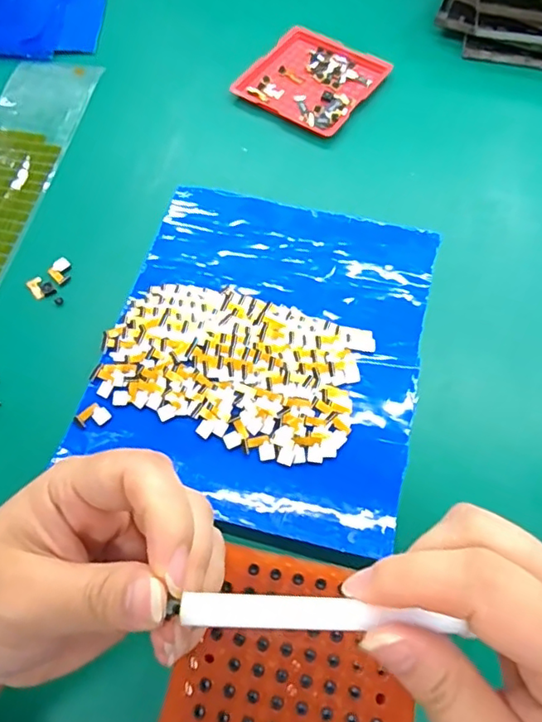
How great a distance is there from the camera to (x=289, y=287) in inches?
14.37

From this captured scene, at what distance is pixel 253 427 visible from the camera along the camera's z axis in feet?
1.043

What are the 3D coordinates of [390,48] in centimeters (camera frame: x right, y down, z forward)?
(10.6, -27.8, 47.9)

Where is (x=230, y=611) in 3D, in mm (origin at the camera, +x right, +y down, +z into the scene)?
(-11, 70, 150)

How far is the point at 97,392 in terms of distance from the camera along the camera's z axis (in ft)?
1.079

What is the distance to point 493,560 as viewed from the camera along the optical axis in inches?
5.56

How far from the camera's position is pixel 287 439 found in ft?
1.029

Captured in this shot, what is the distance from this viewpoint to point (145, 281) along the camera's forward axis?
0.370 metres

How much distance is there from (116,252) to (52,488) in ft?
0.770

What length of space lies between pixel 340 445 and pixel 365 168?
0.730 feet

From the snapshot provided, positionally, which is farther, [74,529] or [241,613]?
[74,529]

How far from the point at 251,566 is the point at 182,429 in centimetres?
12.1

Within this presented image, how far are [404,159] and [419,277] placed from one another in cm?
11.1

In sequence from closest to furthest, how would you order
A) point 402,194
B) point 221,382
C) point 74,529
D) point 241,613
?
point 241,613, point 74,529, point 221,382, point 402,194

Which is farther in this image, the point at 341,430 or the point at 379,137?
the point at 379,137

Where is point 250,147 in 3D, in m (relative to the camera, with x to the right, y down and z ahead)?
(-0.016, -0.169, 0.427)

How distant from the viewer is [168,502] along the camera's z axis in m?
0.155

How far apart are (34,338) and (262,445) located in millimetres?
166

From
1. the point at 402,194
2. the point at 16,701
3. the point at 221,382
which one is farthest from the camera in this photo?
the point at 402,194

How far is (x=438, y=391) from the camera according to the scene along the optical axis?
12.97 inches

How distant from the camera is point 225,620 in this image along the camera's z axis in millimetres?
149

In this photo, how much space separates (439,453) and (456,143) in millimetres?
256

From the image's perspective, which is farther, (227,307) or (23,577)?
(227,307)
